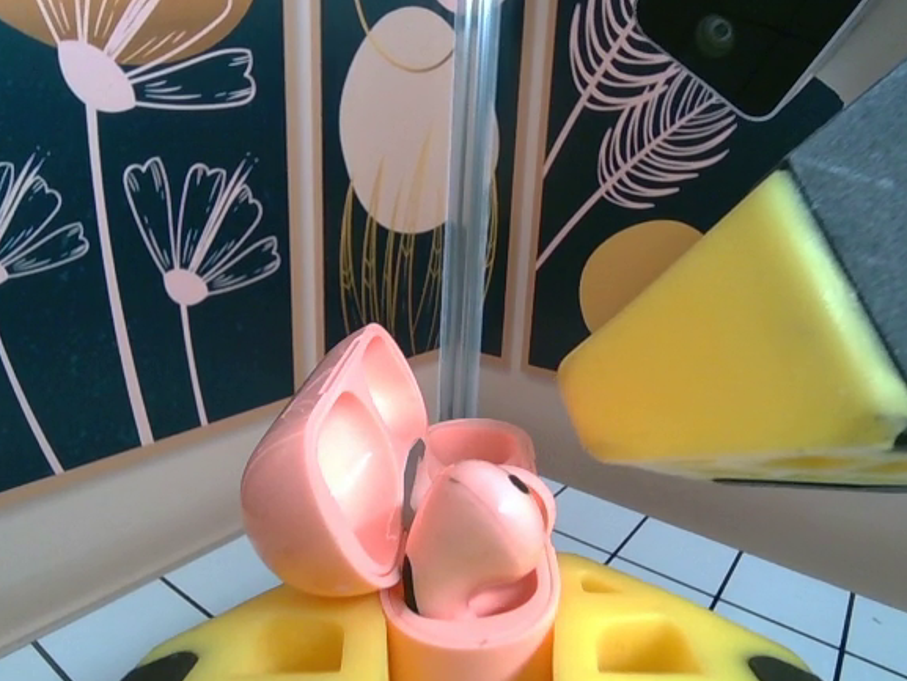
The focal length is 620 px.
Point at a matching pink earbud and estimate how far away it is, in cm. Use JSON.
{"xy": [478, 529], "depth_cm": 6.6}
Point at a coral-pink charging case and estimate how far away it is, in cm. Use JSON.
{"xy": [321, 489], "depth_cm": 6.2}
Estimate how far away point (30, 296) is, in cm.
44.8
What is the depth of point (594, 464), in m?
0.798
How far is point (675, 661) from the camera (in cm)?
6.7
